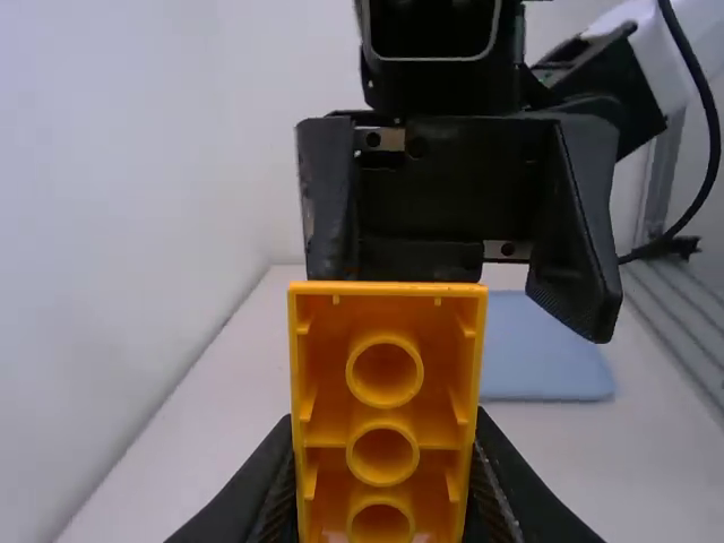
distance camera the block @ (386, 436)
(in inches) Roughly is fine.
3

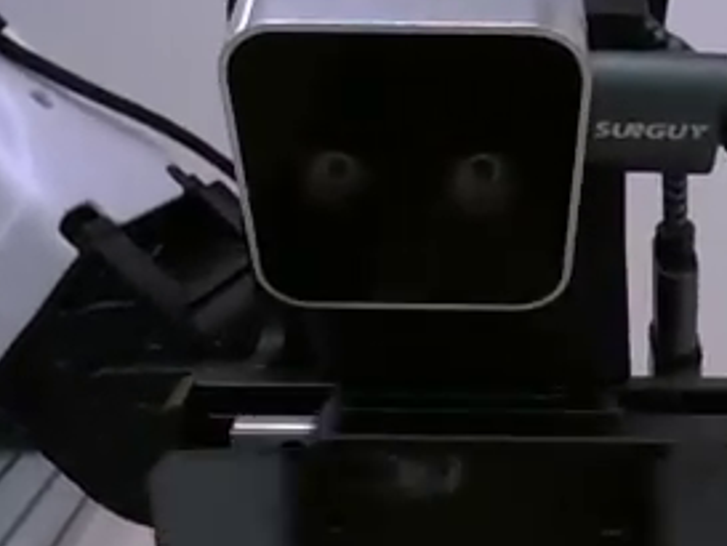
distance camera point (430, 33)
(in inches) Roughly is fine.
5

